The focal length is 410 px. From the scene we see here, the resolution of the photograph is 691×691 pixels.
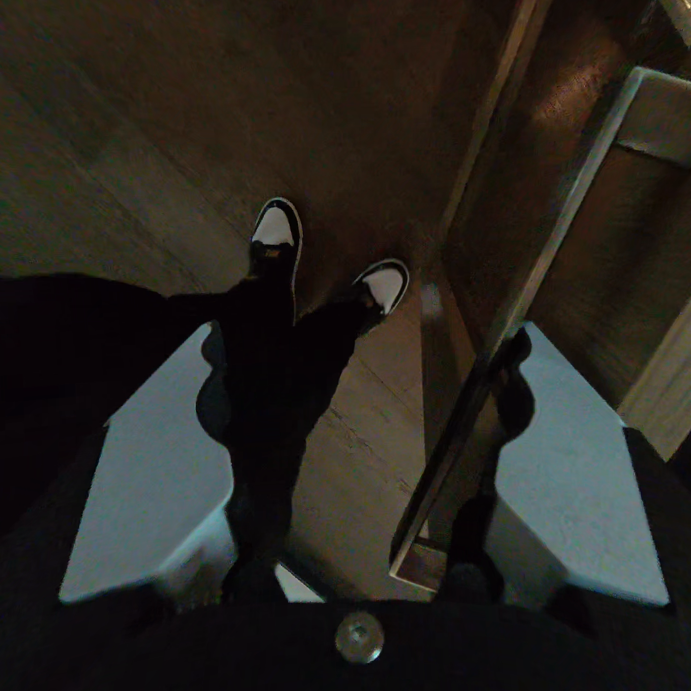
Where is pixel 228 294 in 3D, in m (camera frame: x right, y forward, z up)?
(-0.202, 0.717, 0.087)

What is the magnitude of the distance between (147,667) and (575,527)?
2.48 inches

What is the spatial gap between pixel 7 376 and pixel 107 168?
94.0 cm

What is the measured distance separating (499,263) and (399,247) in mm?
614

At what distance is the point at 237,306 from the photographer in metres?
0.643

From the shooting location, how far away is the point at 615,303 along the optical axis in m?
0.111

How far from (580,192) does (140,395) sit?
0.381 feet

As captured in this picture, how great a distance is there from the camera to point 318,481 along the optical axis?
3.971 feet

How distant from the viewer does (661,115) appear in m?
0.093

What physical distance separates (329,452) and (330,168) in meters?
0.743

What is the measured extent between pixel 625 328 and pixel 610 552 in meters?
0.068

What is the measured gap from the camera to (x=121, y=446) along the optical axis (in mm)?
82

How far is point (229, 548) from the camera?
0.234 feet

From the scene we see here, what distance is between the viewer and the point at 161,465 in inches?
3.04

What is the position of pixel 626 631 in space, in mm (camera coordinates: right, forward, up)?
(37, 51, -38)

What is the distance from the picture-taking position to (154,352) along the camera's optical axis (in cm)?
30.2

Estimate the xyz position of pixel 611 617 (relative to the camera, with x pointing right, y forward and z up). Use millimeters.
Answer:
(36, 53, -37)

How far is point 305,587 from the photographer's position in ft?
4.142
